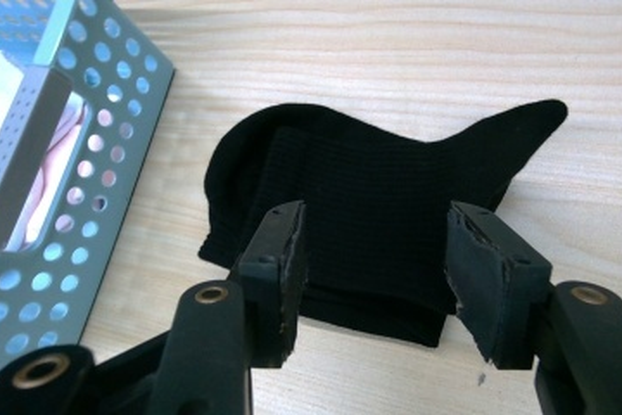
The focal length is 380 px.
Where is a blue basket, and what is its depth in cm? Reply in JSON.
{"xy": [78, 38], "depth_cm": 18.0}
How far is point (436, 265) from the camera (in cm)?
17.1
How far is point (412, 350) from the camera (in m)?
0.175
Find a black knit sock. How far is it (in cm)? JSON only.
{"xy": [377, 182], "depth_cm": 18.7}
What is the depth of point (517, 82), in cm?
19.8
